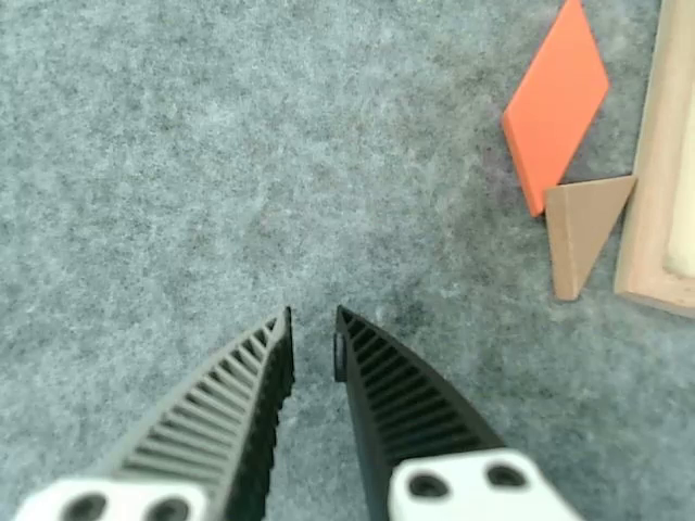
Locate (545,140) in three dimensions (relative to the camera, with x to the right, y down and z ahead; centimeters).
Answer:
(7.1, -4.4, 17.4)

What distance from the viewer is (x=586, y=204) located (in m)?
0.16

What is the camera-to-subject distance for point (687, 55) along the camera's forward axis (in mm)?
176

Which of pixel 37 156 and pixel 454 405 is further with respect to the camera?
pixel 37 156

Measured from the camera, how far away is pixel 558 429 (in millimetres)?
167

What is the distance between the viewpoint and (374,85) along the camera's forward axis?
0.585ft

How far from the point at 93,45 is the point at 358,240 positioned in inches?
4.68

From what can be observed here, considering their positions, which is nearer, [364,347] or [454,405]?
[454,405]

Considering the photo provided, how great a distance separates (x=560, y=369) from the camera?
169 millimetres

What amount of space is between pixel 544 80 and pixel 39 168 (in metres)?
0.18

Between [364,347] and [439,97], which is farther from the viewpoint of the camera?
[439,97]

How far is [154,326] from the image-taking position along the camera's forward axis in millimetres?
164

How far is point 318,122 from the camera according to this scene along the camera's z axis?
176mm

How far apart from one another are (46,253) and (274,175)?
0.08m

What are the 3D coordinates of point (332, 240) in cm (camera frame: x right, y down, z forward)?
(-0.5, -0.8, 17.1)

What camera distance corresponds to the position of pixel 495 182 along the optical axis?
17.6cm

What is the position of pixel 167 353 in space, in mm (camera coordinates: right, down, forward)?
(-59, 30, 163)

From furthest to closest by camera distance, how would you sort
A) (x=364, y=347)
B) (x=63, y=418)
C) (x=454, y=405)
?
(x=63, y=418) > (x=364, y=347) > (x=454, y=405)

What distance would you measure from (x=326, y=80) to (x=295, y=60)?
0.044 ft

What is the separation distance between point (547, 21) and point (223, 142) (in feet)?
0.42

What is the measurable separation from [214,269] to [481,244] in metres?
0.09

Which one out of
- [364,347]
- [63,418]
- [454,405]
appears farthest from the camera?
[63,418]

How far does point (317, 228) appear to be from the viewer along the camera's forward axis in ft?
0.56
